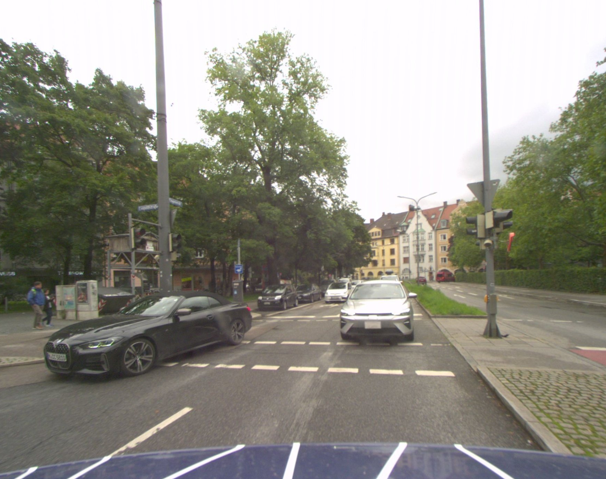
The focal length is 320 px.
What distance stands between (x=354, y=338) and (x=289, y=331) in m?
3.05

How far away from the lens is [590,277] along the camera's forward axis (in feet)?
73.2

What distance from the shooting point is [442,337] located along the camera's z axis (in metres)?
8.37

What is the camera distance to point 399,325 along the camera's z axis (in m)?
7.36

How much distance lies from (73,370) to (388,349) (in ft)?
20.5

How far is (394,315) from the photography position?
7393 mm

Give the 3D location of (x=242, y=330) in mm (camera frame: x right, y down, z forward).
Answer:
(-1554, 2352, 7852)

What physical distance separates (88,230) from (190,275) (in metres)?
30.5

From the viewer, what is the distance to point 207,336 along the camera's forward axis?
660 cm

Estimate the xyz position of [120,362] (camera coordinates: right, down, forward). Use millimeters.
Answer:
(-3002, 2014, 4878)

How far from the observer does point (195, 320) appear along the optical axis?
6569mm

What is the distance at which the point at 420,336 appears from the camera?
347 inches

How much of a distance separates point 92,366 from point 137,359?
691 mm

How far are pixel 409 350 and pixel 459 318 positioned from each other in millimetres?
5095

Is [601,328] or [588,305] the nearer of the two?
[601,328]

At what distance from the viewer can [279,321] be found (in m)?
13.2

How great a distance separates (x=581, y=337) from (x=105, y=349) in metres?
11.3

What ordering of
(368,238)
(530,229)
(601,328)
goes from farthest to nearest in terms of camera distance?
(368,238) → (530,229) → (601,328)

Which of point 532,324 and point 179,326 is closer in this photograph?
point 179,326

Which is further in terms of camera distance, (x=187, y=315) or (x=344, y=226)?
(x=344, y=226)

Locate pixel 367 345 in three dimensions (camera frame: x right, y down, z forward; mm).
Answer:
(1635, 2704, 7788)

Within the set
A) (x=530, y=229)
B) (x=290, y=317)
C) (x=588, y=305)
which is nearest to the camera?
(x=290, y=317)

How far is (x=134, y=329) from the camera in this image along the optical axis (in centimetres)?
550
